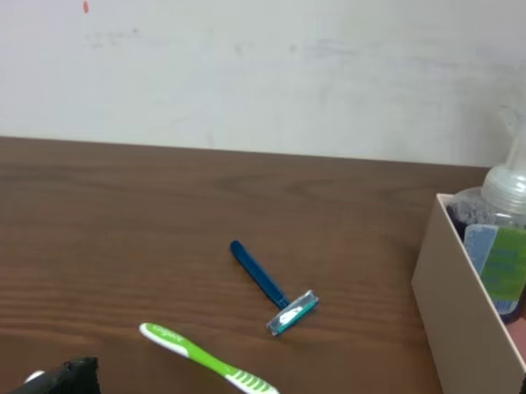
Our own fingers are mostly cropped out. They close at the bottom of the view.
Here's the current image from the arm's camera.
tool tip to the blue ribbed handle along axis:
9.8in.
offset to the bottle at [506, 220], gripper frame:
5.5in to the right, 2.5in down and 8.0in forward.
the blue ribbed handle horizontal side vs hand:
Left.
